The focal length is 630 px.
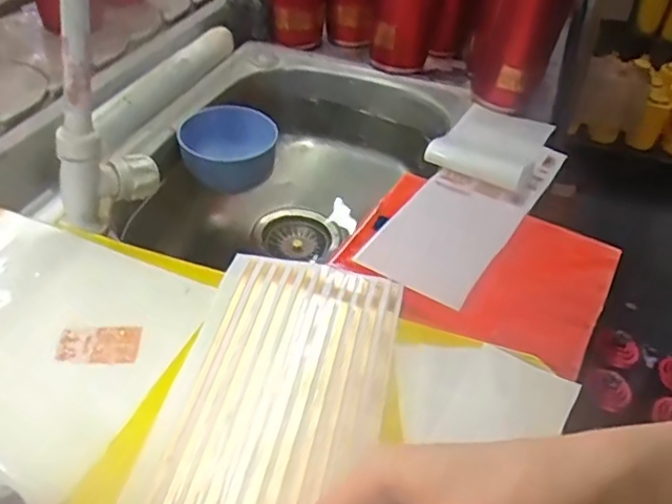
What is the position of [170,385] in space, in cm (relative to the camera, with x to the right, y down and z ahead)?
(-11.5, 9.3, 43.5)

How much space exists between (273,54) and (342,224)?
0.274 m

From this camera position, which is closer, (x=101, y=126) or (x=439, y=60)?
(x=101, y=126)

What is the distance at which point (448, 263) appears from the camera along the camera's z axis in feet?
2.128

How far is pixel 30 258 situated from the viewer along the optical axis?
52.3 cm

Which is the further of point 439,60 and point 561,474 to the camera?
point 439,60

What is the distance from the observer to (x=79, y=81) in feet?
1.611

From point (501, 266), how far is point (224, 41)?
1.613 ft

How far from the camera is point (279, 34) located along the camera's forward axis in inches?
34.21

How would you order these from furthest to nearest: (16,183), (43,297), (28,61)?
(28,61) > (16,183) > (43,297)

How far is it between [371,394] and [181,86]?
46.4 centimetres

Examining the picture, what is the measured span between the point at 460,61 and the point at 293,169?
11.26 inches

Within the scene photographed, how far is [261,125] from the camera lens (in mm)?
735

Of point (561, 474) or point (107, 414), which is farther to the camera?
point (107, 414)

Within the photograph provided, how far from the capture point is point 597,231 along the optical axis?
6.800 feet

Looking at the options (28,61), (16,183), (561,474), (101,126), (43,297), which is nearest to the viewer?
(561,474)

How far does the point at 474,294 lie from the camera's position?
0.528m

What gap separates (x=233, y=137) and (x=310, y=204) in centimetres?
12.2

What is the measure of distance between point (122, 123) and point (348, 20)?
38.0cm

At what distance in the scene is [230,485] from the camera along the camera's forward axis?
382mm

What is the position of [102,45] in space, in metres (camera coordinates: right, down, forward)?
(-0.303, -0.268, 0.816)

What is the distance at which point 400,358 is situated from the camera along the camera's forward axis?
460 mm

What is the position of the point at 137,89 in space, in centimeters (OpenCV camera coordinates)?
(-21.6, -17.6, 68.1)
